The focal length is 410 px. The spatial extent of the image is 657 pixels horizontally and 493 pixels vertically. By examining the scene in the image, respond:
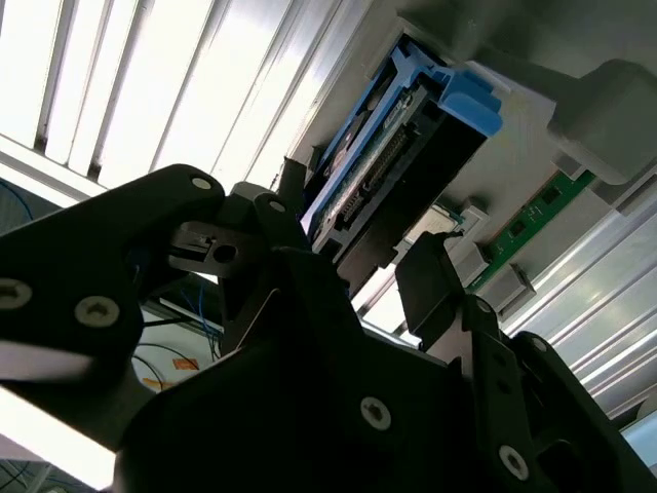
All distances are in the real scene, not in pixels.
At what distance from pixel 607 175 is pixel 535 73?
0.176 feet

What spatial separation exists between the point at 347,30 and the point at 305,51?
28mm

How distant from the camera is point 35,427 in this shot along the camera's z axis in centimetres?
5.9

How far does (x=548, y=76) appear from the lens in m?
0.145

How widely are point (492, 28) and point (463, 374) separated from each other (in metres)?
0.209

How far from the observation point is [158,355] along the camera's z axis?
136.0 centimetres

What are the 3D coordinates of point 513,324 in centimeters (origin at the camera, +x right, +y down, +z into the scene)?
(15.8, 6.8, 34.1)

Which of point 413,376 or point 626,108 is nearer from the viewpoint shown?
point 413,376

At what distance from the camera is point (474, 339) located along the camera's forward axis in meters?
0.098

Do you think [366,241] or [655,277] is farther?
[655,277]

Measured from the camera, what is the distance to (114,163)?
29.2 centimetres

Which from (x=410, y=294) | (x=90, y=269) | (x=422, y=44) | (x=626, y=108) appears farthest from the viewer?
(x=422, y=44)

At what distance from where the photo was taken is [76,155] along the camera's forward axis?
0.951ft

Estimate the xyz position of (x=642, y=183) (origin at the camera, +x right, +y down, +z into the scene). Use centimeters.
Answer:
(18.9, -3.6, 24.1)

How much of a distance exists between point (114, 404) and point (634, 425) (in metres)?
0.444

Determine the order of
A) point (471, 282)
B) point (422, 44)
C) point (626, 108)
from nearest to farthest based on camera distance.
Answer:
point (626, 108) < point (422, 44) < point (471, 282)

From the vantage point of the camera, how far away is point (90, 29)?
0.244 metres

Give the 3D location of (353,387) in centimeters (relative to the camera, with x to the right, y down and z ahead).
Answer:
(0.4, 2.3, 6.6)

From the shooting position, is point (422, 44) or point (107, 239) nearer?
point (107, 239)

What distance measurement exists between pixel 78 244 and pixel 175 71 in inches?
8.61

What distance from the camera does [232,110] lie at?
0.265 m

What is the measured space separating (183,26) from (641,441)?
0.488m

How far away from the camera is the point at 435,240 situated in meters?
0.152
